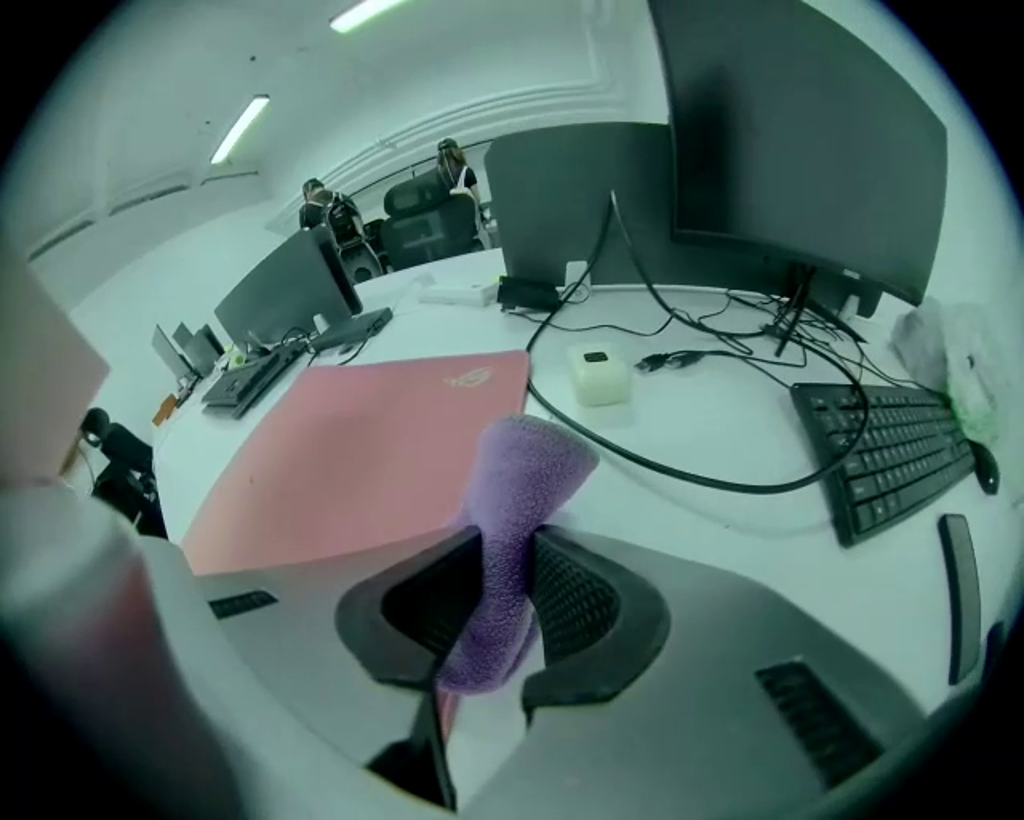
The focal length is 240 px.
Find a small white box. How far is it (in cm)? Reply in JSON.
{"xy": [605, 377], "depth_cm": 18.9}
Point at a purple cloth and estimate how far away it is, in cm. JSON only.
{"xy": [520, 466], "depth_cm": 10.0}
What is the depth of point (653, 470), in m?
0.144
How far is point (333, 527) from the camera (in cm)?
16.0
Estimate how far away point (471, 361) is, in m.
0.287
